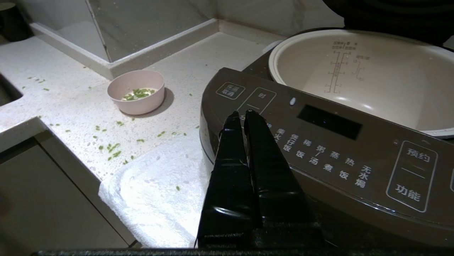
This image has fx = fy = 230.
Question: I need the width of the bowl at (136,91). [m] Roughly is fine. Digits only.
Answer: 0.12

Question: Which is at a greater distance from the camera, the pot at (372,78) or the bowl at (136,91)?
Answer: bowl

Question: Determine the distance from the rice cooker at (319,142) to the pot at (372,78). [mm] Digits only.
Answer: 301

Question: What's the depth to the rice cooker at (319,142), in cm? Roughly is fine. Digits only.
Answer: 15

